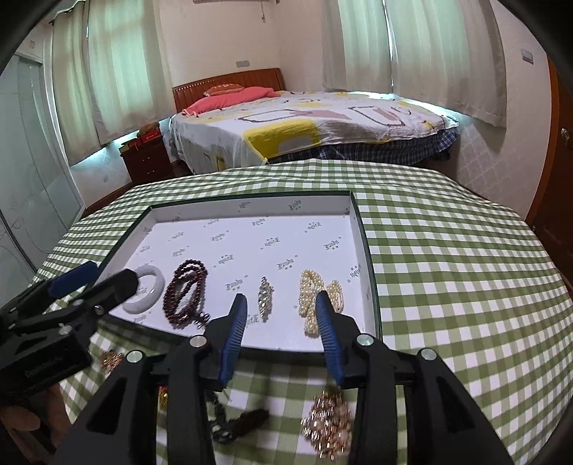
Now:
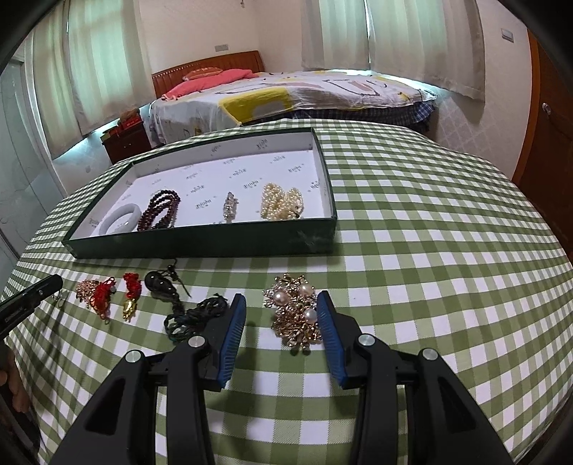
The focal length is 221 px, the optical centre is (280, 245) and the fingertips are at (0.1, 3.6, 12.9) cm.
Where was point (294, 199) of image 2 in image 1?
[335, 298]
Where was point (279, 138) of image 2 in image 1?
[314, 200]
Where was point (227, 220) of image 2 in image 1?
[264, 320]
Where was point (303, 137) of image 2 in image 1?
[340, 201]
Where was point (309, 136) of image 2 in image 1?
[347, 200]
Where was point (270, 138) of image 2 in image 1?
[304, 199]
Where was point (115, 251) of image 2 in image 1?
[140, 331]
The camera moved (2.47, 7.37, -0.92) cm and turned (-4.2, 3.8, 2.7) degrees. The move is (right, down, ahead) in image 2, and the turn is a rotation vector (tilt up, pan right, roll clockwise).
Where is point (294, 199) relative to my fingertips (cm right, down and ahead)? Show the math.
In image 1: (335, 298)
Lens distortion: small
With the camera's turn undone = (335, 298) rotated by (4.2, -3.8, -2.7) degrees = (321, 278)
Shift in y = 278 - 199 = 79 px
Pixels from centre = 278 - 245 = 33 px
Depth = (focal length × move down - pixels from centre × move ahead) / shift = (221 × 7.37 - 33 × (-0.92)) / 79 = (1628.77 - (-30.36)) / 79 = 1659.13 / 79 = 21.0 cm
Right of the camera = (x - centre x) × depth / focal length = (294 - 280) × 21.0 / 221 = 1.3 cm
Down from the camera = (y - centre y) × depth / focal length = (199 - 245) × 21.0 / 221 = -4.4 cm
From the fingertips = (right, down, depth) - fingertips = (1.3, -4.4, 21.0) - (0.1, 3.6, 12.9) = (1.2, -8.0, 8.1) cm
Would closing now pinch that exact spot? no
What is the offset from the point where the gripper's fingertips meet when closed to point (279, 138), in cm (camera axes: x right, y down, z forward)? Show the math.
In image 1: (314, 200)
Lens distortion: too large to triangulate
Depth ≈ 29.4 cm
Right of the camera ≈ -0.1 cm
Down from the camera ≈ -15.7 cm
From the fingertips = (right, down, depth) - fingertips = (-0.1, -15.7, 29.4) - (0.1, 3.6, 12.9) = (-0.2, -19.3, 16.5) cm
Would closing now pinch that exact spot? no
